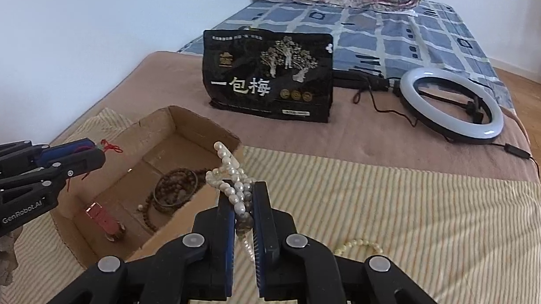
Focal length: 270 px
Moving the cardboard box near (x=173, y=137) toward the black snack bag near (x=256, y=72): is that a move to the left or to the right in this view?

right

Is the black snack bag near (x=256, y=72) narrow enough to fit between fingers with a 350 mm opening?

yes

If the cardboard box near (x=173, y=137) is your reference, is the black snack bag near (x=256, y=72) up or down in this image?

up

